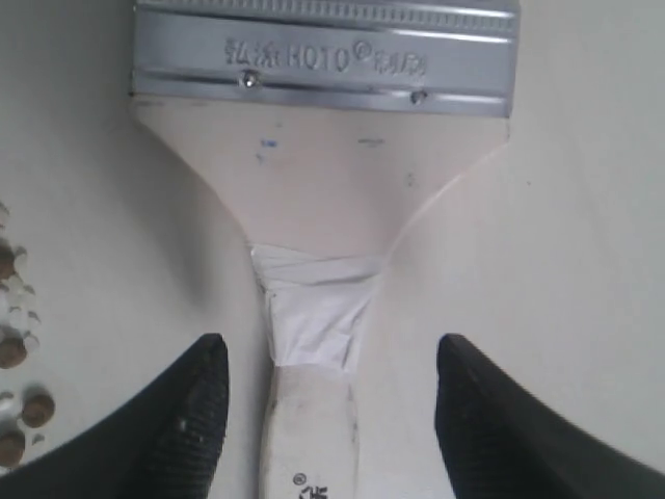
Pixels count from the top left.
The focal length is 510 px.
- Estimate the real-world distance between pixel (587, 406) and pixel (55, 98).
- About 0.168 m.
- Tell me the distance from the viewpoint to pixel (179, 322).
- About 0.137 m.
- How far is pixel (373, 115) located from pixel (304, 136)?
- About 0.018 m.
